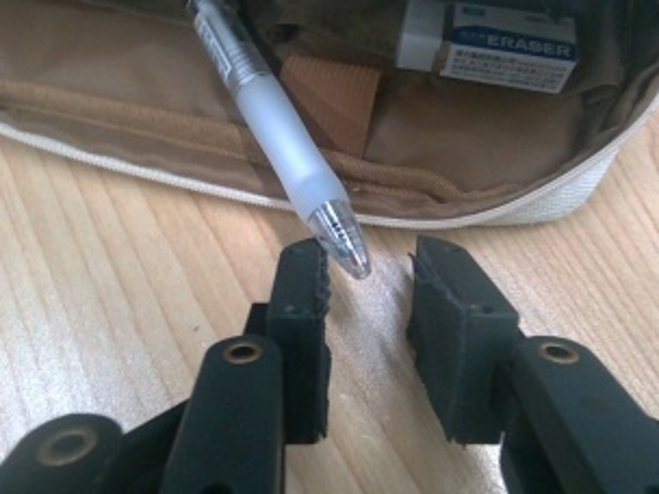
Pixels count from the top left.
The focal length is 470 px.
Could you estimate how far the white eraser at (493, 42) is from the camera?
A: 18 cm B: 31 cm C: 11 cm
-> C
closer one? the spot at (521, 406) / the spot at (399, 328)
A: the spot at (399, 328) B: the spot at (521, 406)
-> B
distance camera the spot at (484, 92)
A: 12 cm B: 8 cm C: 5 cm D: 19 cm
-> A
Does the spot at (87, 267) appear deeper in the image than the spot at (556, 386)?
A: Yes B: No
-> A
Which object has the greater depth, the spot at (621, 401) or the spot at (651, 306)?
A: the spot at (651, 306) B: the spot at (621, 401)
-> A
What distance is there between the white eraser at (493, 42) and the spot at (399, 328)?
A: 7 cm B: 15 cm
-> A
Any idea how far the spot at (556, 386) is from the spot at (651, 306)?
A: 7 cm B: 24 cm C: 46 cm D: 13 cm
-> A
